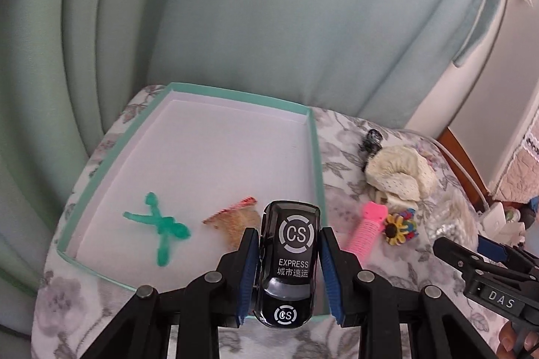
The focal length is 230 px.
Prompt: Any idea how wide the black toy car at <289, 261> is? Tell me briefly.
Response: It measures about 2.6 cm.

Prompt: How far off is the black toy car at <289, 261> from whoever took this picture? Tell me briefly.
Response: The camera is 9.9 cm from the black toy car at <289, 261>.

Prompt: Say the depth of the wrapped biscuit packet at <234, 221>. Tell me briefly.
Response: 18.2 cm.

